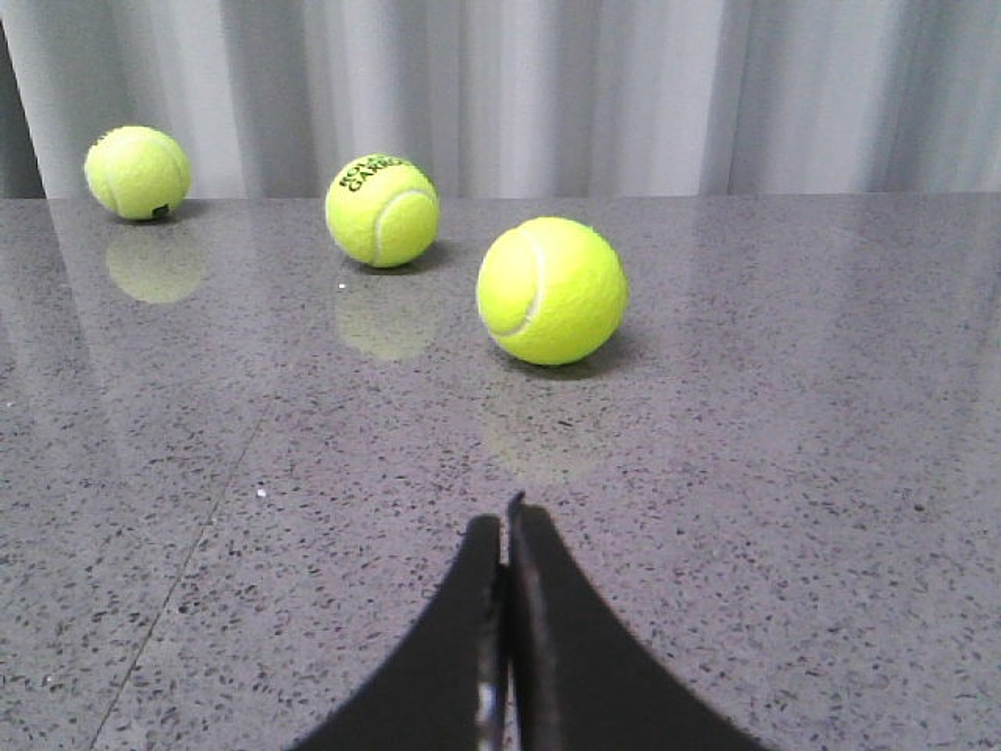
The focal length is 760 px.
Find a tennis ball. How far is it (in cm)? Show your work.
Location: (551, 285)
Edge pixels: (484, 324), (619, 257)
Apparent size = sqrt((619 - 484)**2 + (324 - 257)**2) = 151 px
Physical size ~ 6.5 cm
Depth = focal length * physical size / apparent size = 760 * 6.5 / 151 = 32.7 cm
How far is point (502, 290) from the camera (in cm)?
32.3
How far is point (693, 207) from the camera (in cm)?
59.6
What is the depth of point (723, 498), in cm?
25.3
